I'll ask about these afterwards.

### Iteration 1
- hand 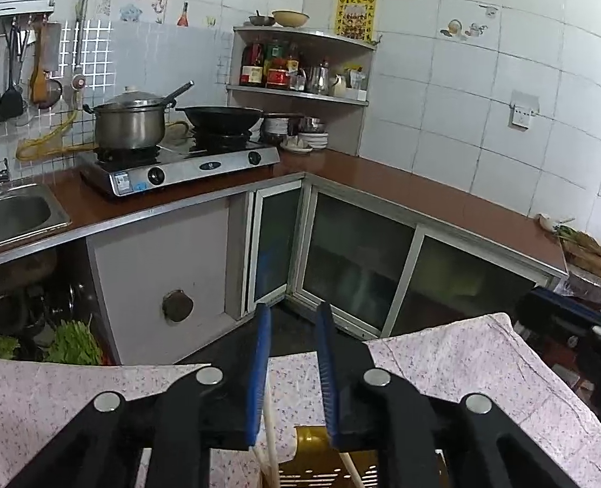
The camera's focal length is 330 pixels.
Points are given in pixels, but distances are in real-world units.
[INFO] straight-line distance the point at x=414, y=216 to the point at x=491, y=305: 446 mm

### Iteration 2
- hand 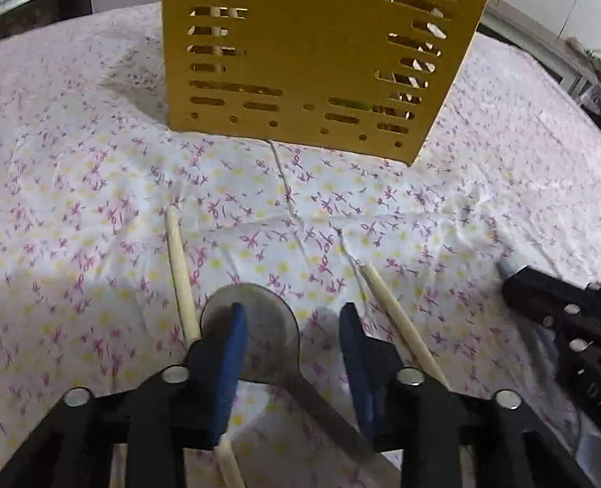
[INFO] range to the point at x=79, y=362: 102 mm

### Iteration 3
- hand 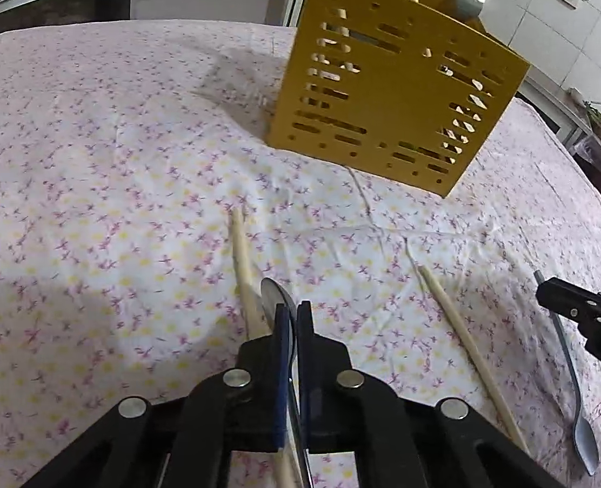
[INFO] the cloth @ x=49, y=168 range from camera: 164 mm
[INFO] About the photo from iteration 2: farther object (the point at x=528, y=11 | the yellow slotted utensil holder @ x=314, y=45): the point at x=528, y=11
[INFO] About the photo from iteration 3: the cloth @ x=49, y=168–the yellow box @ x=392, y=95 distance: 225 mm

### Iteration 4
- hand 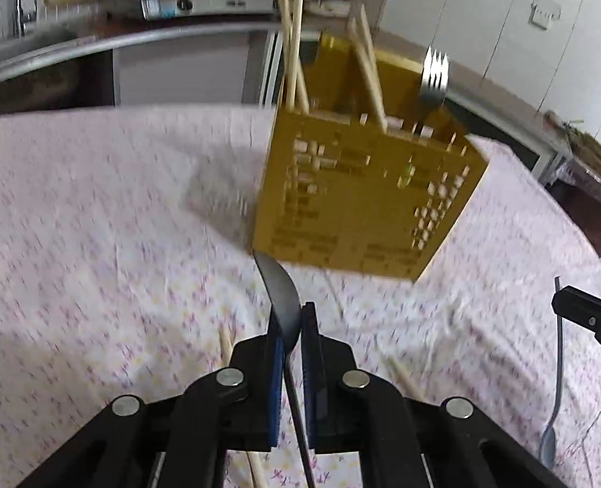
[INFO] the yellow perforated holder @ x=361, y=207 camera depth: 232 mm

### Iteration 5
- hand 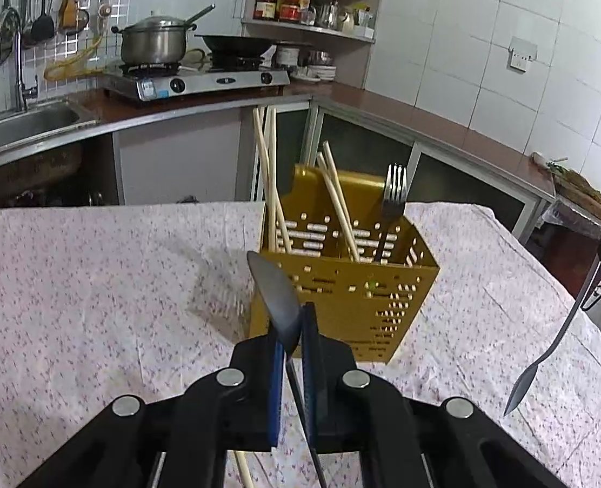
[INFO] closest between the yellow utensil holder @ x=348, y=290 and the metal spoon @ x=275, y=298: the metal spoon
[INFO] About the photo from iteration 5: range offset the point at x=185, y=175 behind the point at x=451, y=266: 669 mm
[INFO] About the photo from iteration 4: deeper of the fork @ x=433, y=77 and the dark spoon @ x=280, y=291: the fork
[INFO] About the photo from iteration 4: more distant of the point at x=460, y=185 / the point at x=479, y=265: the point at x=479, y=265
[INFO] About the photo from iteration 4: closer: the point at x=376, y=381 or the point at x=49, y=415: the point at x=376, y=381
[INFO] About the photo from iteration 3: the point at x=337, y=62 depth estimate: 179 mm
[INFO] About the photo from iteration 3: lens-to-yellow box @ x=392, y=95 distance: 193 mm
